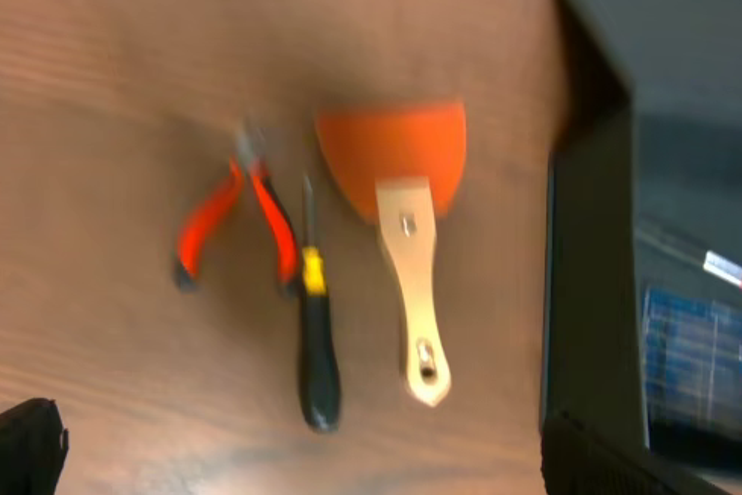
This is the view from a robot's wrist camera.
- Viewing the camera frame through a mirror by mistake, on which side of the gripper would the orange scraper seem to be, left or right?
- Left
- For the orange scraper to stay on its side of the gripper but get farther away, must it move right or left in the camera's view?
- Right
